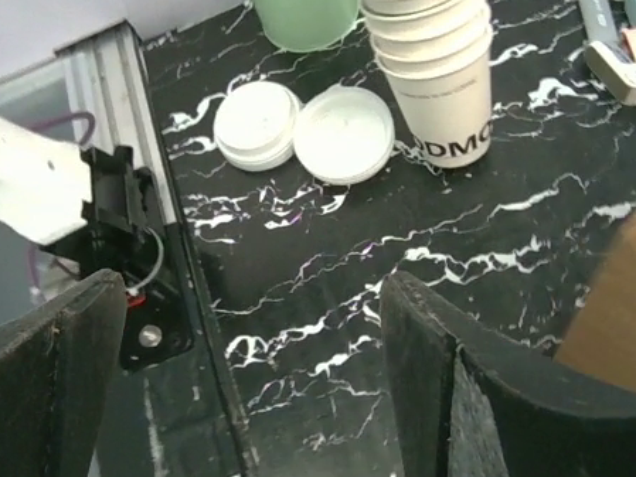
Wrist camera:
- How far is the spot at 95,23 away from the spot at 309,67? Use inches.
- ~10.3 inches
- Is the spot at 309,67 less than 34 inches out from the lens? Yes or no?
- Yes
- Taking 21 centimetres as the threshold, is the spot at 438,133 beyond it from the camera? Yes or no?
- Yes
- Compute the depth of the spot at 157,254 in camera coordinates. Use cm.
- ~54.5 centimetres
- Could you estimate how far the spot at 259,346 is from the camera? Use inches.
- ~20.9 inches
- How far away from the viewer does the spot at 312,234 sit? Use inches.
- ~22.0 inches
